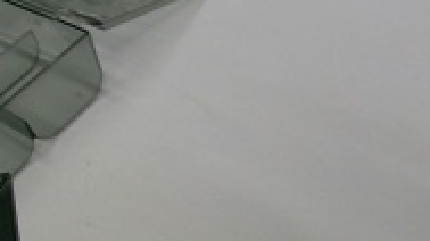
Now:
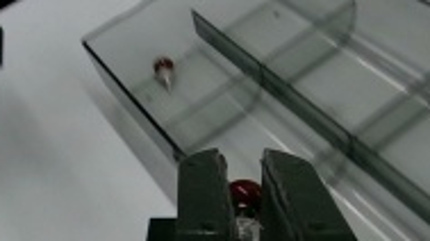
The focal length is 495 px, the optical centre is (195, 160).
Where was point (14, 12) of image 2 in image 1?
out of view
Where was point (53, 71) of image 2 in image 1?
out of view
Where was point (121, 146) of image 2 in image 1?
out of view
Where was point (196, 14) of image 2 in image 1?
out of view
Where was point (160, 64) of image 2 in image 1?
out of view
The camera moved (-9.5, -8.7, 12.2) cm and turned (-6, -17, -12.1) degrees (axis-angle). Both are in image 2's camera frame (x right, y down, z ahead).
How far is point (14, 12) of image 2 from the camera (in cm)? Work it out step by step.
Match in image 1: out of view, so can't triangulate
Estimated depth ≈ 35.3 cm
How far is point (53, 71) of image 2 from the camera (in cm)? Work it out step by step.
Match in image 1: out of view, so can't triangulate
Estimated depth ≈ 30.5 cm
